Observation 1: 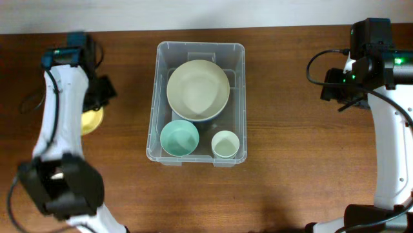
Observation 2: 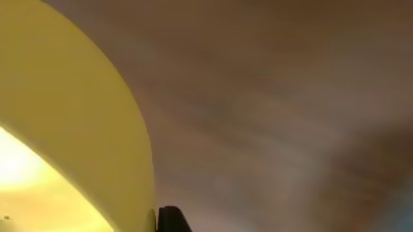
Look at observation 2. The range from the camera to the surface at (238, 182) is 28.4 centimeters.
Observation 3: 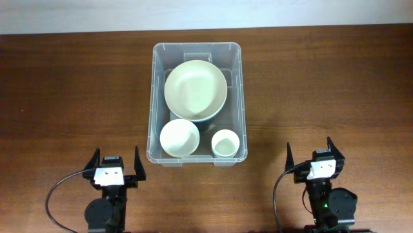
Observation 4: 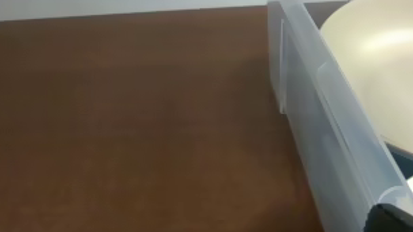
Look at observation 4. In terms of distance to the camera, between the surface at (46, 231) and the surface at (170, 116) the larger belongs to the surface at (170, 116).
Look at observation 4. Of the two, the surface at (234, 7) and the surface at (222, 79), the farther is the surface at (234, 7).
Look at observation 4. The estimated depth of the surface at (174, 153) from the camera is 37.1 centimeters.
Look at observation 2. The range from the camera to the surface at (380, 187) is 28.7 centimeters.
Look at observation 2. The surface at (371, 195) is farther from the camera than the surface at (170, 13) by 4.4 centimeters.
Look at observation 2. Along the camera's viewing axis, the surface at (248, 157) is 27.8 centimeters out.
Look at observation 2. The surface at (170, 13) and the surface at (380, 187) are 16.7 centimeters apart.
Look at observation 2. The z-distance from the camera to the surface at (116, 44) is 25.0 centimeters.
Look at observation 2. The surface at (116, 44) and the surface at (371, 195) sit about 18.1 centimeters from each other.
